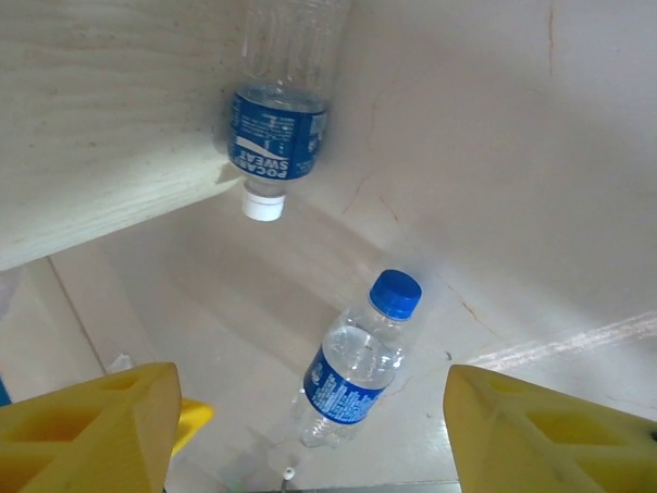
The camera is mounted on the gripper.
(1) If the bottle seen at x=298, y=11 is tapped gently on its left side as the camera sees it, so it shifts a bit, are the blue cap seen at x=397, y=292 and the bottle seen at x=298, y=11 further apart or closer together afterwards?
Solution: closer together
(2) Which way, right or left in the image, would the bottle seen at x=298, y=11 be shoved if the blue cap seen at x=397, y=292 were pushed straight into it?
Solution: left
